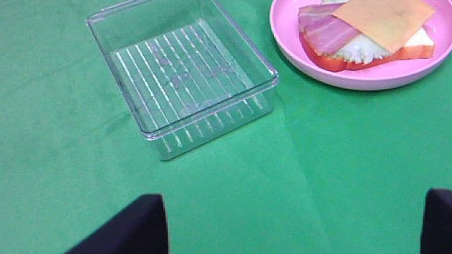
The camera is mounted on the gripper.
Find the distance between the container @ 183,67 and the camera. (Unit: cm)
51 cm
What's the along-axis gap between the gripper tips and the sandwich @ 370,31 in cm?
39 cm
What lateral offset separates the container @ 183,67 from the gripper's fingertips in cm?
left 12 cm
